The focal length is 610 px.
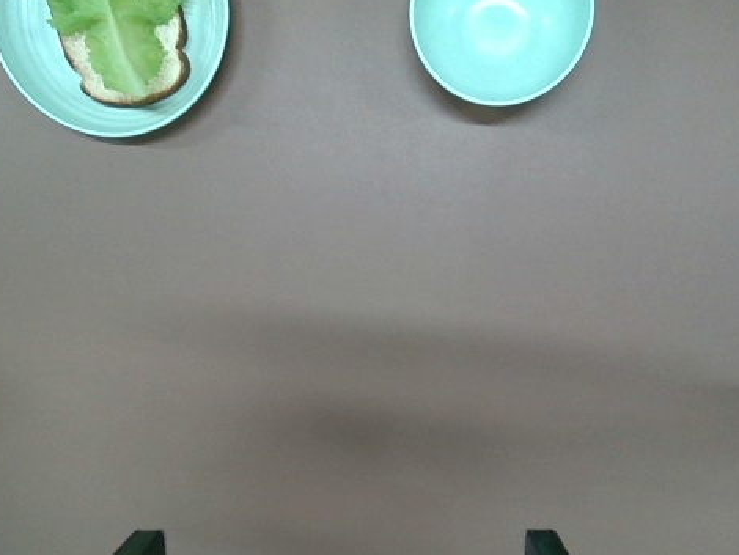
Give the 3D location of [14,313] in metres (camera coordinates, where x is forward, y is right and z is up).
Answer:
(0.565, -0.327, -0.034)

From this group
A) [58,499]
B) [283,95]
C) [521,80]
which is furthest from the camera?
[58,499]

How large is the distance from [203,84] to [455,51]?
20.5 cm

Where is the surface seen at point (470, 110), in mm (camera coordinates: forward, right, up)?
(516, 85, 139)

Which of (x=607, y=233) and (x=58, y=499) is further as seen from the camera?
(x=58, y=499)

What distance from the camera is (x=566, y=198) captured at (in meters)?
0.518

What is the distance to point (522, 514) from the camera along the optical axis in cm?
55.2

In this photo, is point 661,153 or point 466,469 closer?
point 661,153

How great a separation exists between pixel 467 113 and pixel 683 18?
0.188 m

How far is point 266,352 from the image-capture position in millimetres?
552

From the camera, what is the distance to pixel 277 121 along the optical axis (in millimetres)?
528

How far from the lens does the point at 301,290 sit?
54.3 centimetres

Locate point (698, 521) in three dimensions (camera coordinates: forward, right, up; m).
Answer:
(0.541, 0.306, -0.226)

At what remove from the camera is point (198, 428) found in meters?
0.565

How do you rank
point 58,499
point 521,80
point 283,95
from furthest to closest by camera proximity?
point 58,499
point 283,95
point 521,80

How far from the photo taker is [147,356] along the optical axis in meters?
0.561

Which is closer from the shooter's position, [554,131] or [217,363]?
[554,131]

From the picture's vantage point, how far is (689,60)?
0.499m

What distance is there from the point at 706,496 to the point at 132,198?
58.4cm

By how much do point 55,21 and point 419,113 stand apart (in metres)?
0.301

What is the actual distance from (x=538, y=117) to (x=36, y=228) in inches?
17.73

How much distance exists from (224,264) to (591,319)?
328mm

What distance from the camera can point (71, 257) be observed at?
555mm
